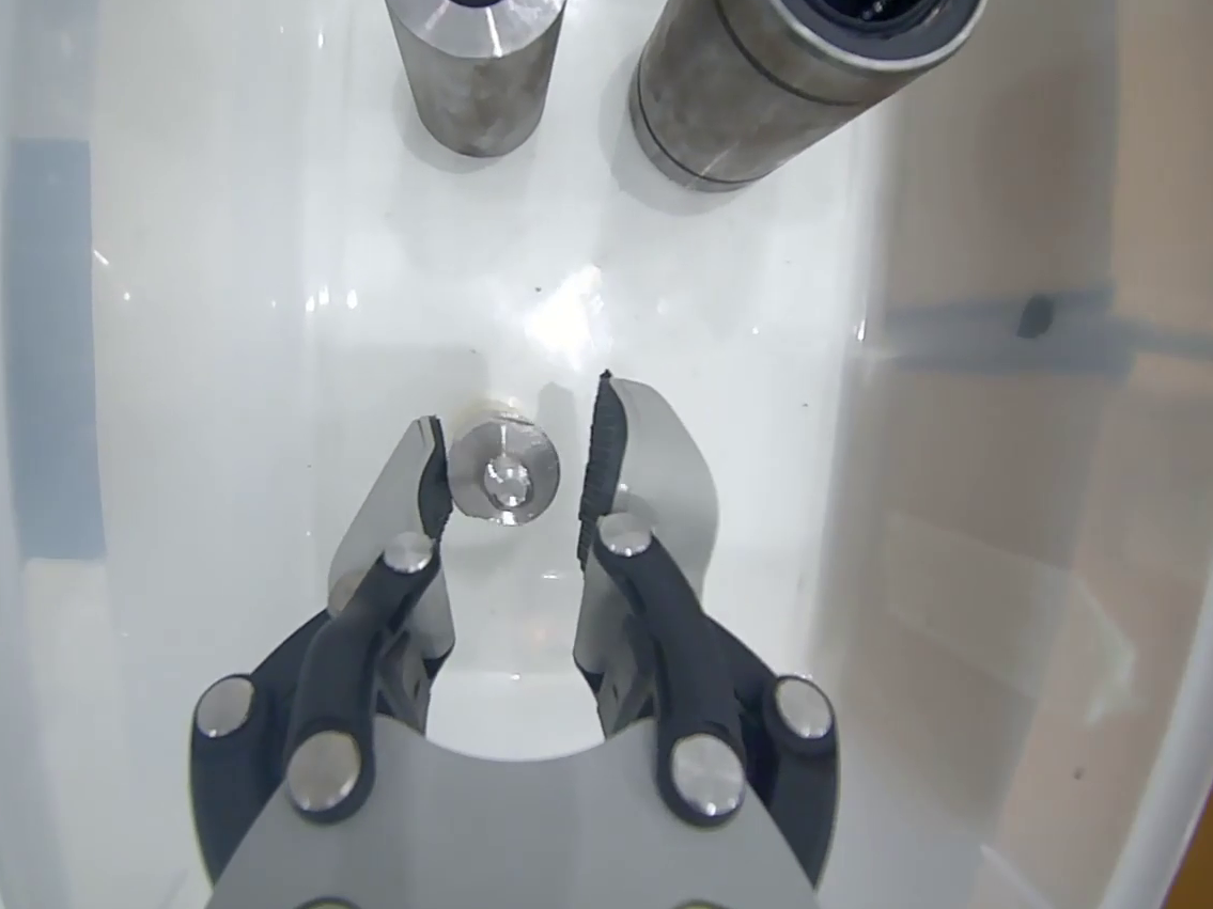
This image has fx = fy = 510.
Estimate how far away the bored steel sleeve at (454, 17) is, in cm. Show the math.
True span ≈ 3.3 cm
Edges: (390, 17), (563, 17)
Span in pixels = 563 - 390 = 173 px
Distance from the camera = focal length × true span / span in pixels = 510 × 3.3 / 173 = 9.7 cm
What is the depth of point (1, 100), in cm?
13.6
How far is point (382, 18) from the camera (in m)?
0.140
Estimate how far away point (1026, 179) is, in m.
0.110
